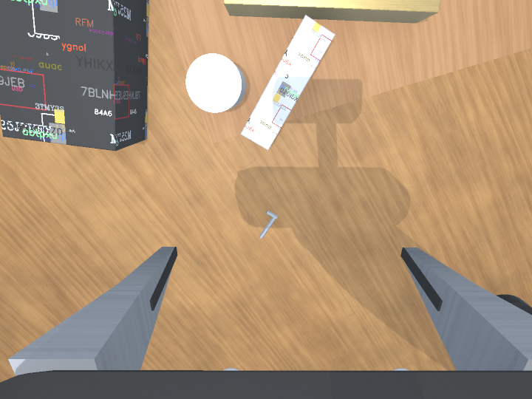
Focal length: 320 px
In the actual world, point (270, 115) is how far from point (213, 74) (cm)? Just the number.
6.8
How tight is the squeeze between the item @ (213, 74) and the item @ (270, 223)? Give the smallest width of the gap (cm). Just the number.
13.2
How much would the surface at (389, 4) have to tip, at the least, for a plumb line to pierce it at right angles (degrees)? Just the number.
0
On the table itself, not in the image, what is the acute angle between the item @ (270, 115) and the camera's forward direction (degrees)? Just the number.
29
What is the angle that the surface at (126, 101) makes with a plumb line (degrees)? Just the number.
0
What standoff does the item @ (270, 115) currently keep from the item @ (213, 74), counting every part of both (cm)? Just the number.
1.8
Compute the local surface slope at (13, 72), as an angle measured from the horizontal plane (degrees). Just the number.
0
